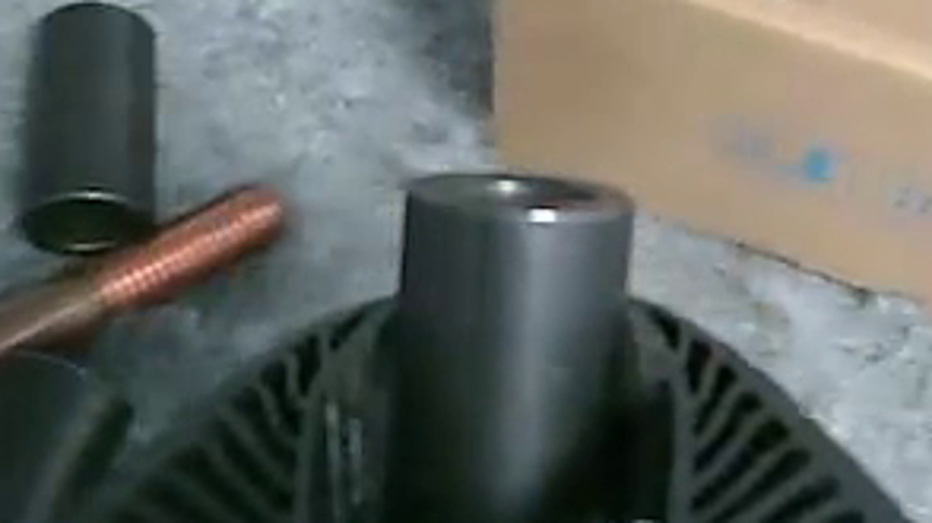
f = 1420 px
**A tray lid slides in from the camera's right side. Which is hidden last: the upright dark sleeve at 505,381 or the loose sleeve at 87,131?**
the loose sleeve

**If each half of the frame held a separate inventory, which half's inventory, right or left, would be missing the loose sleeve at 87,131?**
right

